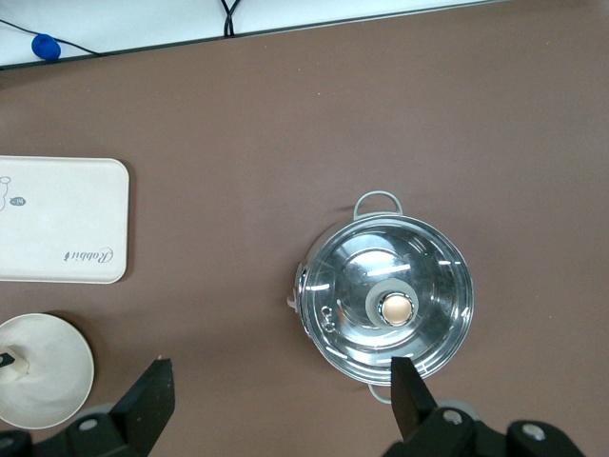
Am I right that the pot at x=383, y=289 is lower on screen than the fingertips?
no
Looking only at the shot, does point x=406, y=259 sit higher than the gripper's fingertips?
yes
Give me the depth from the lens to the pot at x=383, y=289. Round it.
19 in
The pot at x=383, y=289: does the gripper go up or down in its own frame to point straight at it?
down
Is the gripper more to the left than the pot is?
yes
